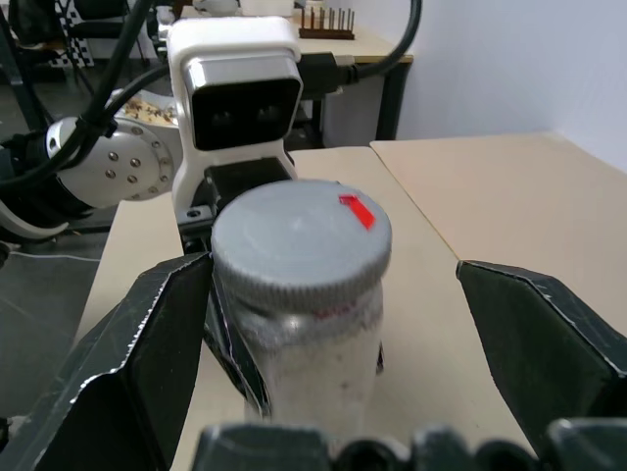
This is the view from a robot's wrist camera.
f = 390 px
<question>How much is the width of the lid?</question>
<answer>4.3 cm.</answer>
